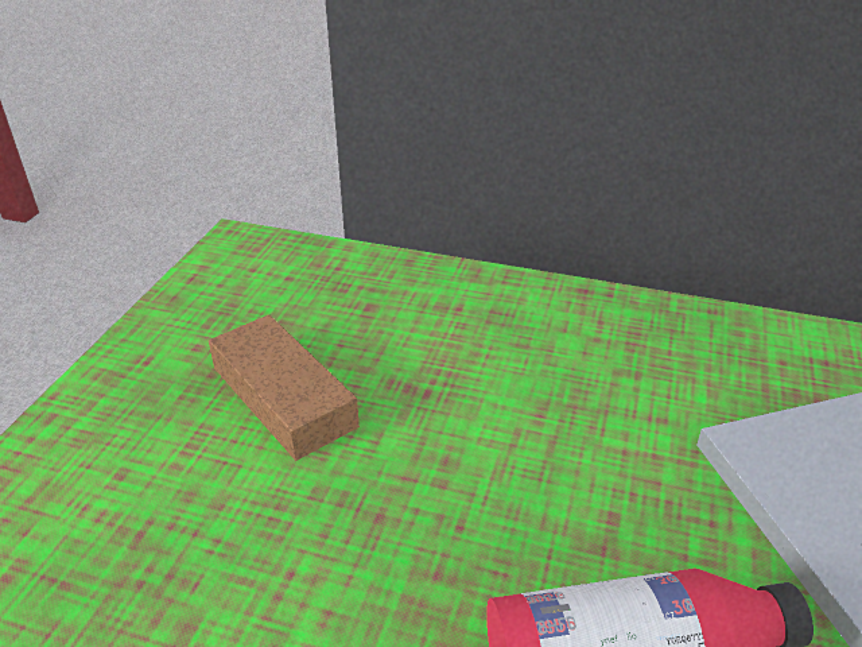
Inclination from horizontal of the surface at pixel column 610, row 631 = 19°
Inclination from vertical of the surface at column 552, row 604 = 72°
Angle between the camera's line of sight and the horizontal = 38°
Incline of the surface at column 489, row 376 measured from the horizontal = 0°
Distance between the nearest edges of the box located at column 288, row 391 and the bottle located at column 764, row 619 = 6.6 in
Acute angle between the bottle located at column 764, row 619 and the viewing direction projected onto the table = 81°
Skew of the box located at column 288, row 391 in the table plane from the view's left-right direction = 52°
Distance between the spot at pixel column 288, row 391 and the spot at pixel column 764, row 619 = 12.0 in
